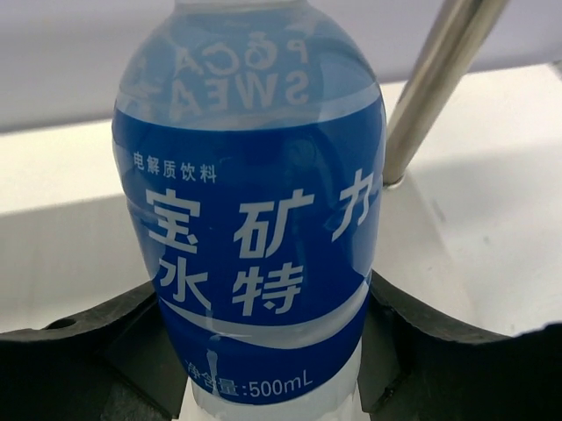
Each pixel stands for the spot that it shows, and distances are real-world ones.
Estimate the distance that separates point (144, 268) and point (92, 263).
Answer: 3.2 centimetres
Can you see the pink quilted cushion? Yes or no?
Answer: No
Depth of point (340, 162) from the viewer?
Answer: 6.9 centimetres
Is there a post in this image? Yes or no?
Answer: Yes
